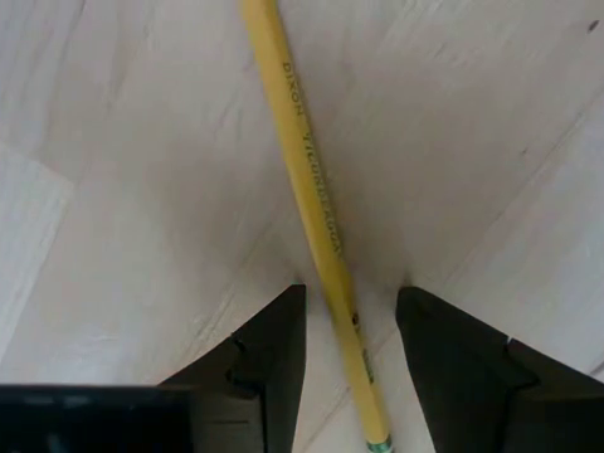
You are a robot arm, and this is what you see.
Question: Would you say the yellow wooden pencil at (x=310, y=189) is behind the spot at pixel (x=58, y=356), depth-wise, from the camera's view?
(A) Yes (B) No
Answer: (B)

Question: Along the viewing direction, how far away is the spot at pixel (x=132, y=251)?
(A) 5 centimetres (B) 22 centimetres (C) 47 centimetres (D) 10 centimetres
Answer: (D)

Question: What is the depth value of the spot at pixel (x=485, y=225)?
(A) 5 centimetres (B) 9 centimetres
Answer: (B)

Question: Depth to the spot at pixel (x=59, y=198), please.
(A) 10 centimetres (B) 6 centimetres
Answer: (A)

